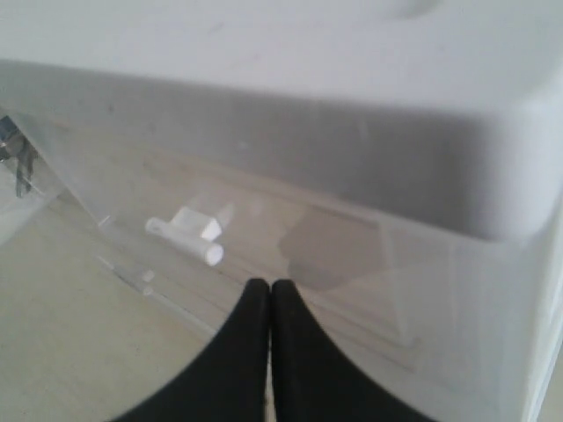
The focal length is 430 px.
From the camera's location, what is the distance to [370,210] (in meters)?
0.063

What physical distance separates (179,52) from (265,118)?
0.028m

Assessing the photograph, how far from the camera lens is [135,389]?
285mm

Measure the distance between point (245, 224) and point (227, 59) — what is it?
0.063 metres

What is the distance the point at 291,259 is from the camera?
0.122m

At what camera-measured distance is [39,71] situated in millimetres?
108

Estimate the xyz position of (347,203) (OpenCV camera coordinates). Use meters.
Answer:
(0.011, 0.001, 0.070)

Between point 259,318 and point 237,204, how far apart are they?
0.040 metres

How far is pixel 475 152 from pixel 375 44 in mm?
23

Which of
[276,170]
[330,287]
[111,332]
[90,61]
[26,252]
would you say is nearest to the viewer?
[276,170]

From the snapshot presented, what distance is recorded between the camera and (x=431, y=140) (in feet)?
0.161

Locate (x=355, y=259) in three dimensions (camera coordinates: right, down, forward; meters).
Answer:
(0.018, 0.015, 0.101)

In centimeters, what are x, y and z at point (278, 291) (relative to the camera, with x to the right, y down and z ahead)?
(0.0, 2.4, 10.6)

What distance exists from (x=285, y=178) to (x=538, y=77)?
0.122ft

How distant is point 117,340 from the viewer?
0.322m

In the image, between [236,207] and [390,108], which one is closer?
[390,108]

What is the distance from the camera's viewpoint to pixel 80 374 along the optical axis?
31.1 centimetres

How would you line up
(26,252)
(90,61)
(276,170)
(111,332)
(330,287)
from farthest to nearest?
1. (26,252)
2. (111,332)
3. (330,287)
4. (90,61)
5. (276,170)

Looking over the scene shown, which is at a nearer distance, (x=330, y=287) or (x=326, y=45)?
(x=326, y=45)

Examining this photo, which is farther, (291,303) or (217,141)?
(291,303)

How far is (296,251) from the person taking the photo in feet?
0.385

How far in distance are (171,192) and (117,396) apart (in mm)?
205

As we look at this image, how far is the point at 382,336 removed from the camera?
0.120 m
